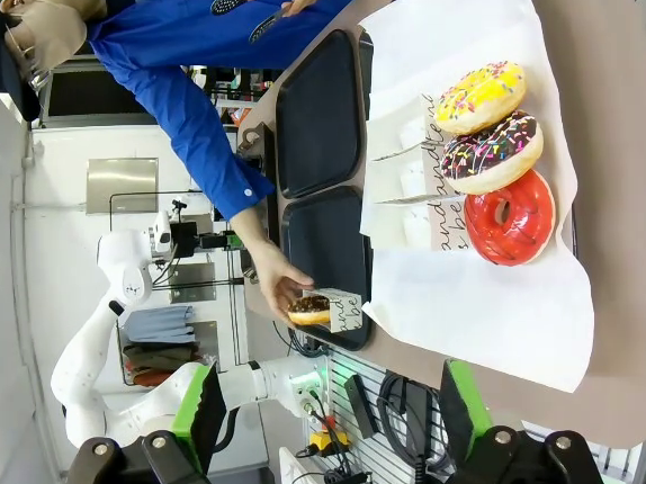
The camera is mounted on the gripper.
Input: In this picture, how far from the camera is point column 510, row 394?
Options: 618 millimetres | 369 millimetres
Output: 369 millimetres
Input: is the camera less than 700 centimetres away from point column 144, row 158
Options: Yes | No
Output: Yes
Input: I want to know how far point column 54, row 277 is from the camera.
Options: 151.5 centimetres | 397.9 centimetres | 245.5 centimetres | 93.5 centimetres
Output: 397.9 centimetres
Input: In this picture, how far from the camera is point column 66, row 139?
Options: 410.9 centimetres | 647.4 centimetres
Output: 410.9 centimetres
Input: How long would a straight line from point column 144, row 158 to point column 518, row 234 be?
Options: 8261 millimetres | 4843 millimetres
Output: 4843 millimetres
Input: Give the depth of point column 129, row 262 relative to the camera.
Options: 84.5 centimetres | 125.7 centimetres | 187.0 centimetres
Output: 84.5 centimetres
